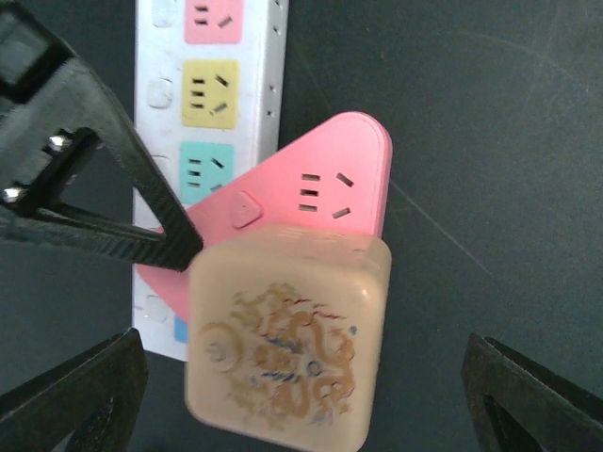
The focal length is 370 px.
Query: Is it the beige cube near (287, 344) or pixel (544, 314) that's closer to the camera?
1. pixel (544, 314)
2. the beige cube near (287, 344)
Result: 2. the beige cube near (287, 344)
Query: What is the range offset of pixel (497, 207) behind pixel (43, 207)?
1. 5.4 cm
2. 9.0 cm
3. 15.1 cm
Result: 1. 5.4 cm
Query: Tell me how far into the scene pixel (209, 295) sits, measured from the camera.
1. 10.6 cm
2. 22.3 cm
3. 5.1 cm
Result: 1. 10.6 cm
Query: Tell me how far into the scene pixel (162, 332) sits, measured from the camera.
1. 44.1 cm
2. 29.9 cm
3. 64.8 cm
4. 20.3 cm
Result: 4. 20.3 cm
Query: depth of pixel (312, 73)
1. 65.0 cm
2. 36.2 cm
3. 20.2 cm
Result: 3. 20.2 cm
Query: Could you estimate how far pixel (546, 113) is from the camera?
1. 17.0 cm
2. 156.3 cm
3. 74.6 cm
4. 35.6 cm
Result: 1. 17.0 cm
